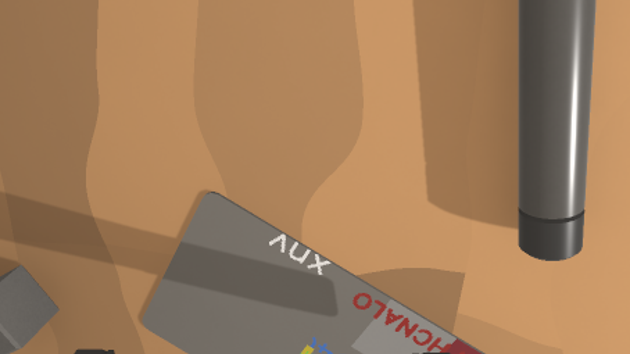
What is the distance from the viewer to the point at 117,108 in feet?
0.446

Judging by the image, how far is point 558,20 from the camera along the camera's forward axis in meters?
0.096

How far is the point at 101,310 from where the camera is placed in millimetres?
166

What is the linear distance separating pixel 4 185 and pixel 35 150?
17 millimetres

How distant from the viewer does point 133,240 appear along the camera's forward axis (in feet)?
0.499

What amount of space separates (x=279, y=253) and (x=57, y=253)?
0.068 m

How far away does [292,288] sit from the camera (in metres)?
0.146

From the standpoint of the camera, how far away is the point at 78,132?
14.1cm

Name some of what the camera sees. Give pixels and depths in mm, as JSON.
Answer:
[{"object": "card", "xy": [300, 329], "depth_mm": 151}, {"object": "marker", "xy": [554, 97], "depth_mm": 101}]

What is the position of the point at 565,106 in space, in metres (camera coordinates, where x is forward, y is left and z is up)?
(0.102, -0.043, 0.012)

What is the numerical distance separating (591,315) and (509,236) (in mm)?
27

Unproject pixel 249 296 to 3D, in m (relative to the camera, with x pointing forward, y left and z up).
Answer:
(0.150, 0.018, -0.032)

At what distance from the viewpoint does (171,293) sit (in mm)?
156

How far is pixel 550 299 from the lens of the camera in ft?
0.431
